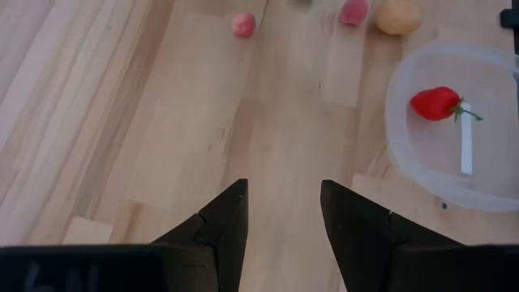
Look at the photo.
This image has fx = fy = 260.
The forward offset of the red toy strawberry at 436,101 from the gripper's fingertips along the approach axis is 18.4 cm.
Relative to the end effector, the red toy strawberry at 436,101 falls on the right.
